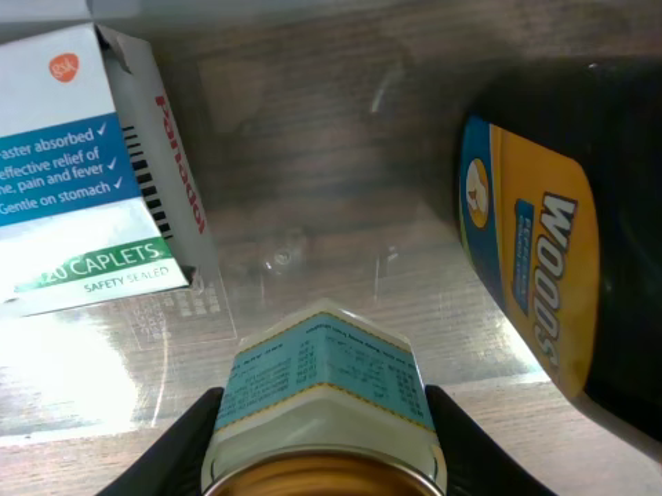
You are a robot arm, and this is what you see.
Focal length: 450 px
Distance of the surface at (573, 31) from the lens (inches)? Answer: 4.0 inches
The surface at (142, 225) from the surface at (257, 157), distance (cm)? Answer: 3.9 centimeters
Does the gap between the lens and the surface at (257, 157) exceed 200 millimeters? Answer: No
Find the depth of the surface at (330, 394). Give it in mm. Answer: 71 millimeters
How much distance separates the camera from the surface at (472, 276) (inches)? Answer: 5.0 inches
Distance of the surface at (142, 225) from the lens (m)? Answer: 0.081 meters
